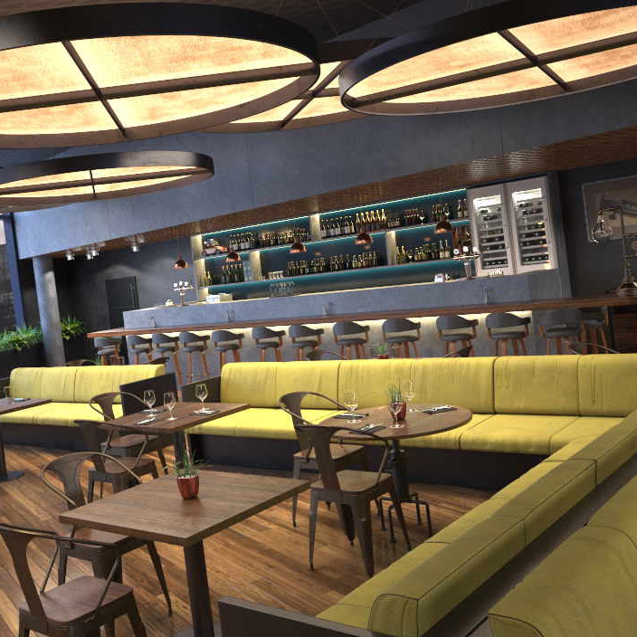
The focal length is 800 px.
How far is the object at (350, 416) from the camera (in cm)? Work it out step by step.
Endpoints: (333, 416), (367, 416)
Actual size ≈ 23.4 cm
Apparent size = 367 − 333 = 34 px
Depth = focal length × actual size / apparent size = 800 × 23.4 / 34 = 550.6 cm
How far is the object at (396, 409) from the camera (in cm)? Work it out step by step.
Endpoints: (395, 393), (400, 427)
Actual size ≈ 21.7 cm
Apparent size = √((400 − 395)² + (427 − 393)²) = 34 px
Depth = focal length × actual size / apparent size = 800 × 21.7 / 34 = 510.6 cm
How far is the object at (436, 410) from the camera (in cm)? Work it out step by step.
Endpoints: (414, 410), (457, 407)
Actual size ≈ 28.7 cm
Apparent size = √((457 − 414)² + (410 − 407)²) = 43 px
Depth = focal length × actual size / apparent size = 800 × 28.7 / 43 = 534.0 cm
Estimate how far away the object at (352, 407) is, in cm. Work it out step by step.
Endpoints: (350, 389), (356, 422)
Actual size ≈ 22.1 cm
Apparent size = √((356 − 350)² + (422 − 389)²) = 34 px
Depth = focal length × actual size / apparent size = 800 × 22.1 / 34 = 520.0 cm
